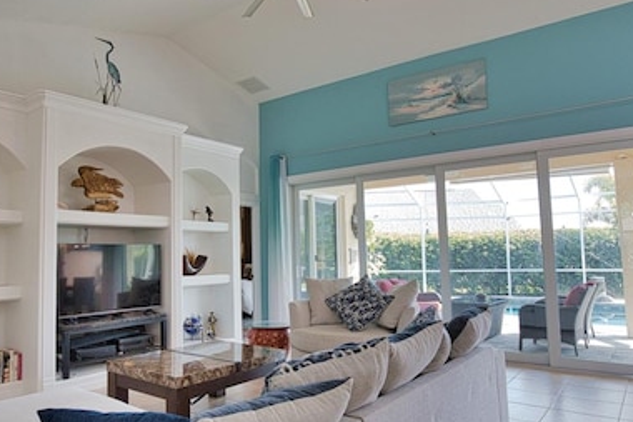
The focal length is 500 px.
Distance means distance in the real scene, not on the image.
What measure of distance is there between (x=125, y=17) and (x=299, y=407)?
470 cm

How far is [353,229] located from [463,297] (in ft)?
5.27

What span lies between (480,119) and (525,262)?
1598 millimetres

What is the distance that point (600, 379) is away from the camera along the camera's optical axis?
4.92 meters

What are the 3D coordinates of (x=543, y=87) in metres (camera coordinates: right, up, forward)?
(2.25, 1.25, 5.45)

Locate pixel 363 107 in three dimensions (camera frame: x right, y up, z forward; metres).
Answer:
(0.57, 1.32, 6.52)

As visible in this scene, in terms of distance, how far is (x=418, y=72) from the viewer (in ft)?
20.1

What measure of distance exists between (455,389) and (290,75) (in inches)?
199

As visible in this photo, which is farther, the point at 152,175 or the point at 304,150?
the point at 304,150

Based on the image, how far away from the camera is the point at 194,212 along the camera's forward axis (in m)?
6.14

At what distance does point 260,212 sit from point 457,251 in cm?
280

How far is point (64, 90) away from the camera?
15.5 feet

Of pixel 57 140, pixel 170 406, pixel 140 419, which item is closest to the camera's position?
pixel 140 419

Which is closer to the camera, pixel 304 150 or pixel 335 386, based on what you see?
pixel 335 386

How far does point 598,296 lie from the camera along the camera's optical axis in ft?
17.2

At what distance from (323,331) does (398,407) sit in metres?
2.81

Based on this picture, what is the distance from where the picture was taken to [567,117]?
17.5 ft

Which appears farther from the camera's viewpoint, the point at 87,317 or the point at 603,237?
the point at 603,237

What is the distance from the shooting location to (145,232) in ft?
17.1

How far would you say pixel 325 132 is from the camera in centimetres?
682

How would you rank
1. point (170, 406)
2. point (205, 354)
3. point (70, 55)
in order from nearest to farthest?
point (170, 406) → point (205, 354) → point (70, 55)

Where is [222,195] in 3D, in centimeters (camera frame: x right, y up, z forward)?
(-123, 19, 627)

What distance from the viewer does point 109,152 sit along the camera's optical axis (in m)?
4.86
